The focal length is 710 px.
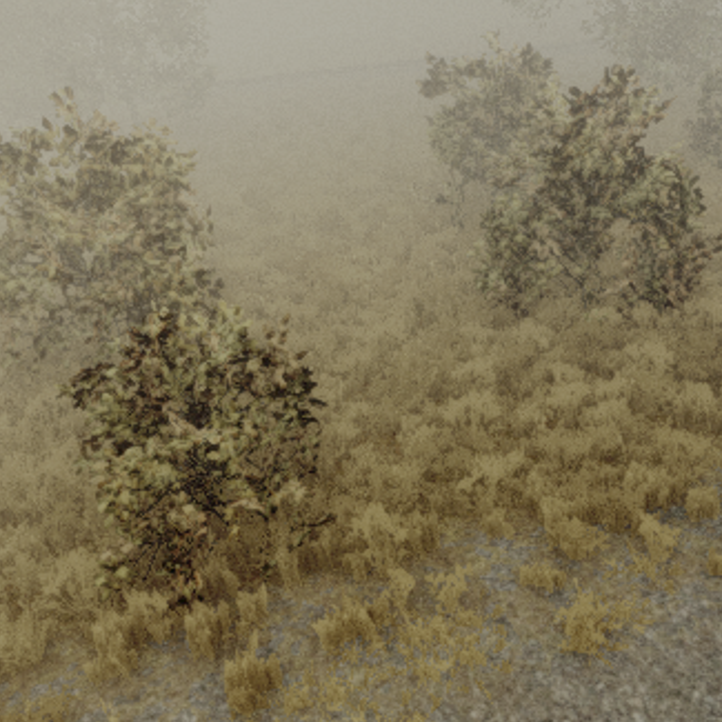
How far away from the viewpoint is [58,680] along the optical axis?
18.9 ft

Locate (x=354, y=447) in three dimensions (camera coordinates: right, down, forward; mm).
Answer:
(-70, 1086, 8725)

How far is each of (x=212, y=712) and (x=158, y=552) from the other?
6.27 ft

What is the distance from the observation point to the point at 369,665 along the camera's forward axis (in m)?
5.53

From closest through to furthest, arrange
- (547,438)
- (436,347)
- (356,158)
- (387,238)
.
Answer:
1. (547,438)
2. (436,347)
3. (387,238)
4. (356,158)

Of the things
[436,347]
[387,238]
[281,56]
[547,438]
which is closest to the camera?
[547,438]

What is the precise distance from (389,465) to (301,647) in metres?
2.74

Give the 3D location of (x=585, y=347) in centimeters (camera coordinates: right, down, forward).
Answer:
(314, -17, 984)

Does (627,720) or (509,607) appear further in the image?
(509,607)

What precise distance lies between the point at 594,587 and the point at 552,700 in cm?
126

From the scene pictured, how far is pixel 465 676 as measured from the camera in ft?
17.5

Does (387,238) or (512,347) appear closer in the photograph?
(512,347)

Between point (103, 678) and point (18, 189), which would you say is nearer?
point (103, 678)

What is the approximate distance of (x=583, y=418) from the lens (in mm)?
8246

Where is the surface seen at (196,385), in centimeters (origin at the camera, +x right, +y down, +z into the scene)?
(-142, 23, 624)

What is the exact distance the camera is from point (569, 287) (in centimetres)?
1181

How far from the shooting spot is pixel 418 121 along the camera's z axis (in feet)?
91.4

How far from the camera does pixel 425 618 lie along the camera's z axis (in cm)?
591

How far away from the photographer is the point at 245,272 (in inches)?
540

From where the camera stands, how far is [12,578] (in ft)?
22.4

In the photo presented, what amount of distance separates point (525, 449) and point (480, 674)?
3.32 metres
